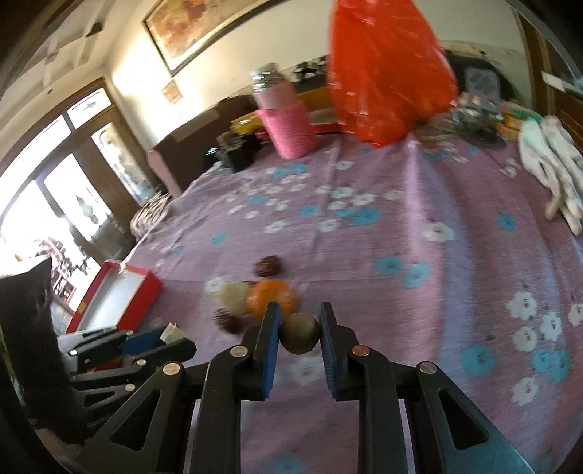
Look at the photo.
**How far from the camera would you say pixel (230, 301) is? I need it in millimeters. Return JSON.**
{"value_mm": 177}

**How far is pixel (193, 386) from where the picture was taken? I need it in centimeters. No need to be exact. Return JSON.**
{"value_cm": 6}

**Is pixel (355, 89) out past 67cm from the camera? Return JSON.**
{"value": false}

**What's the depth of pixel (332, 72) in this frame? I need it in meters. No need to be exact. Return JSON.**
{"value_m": 0.27}

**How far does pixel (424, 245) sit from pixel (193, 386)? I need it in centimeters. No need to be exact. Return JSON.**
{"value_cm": 18}

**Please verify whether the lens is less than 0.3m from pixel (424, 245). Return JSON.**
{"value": true}

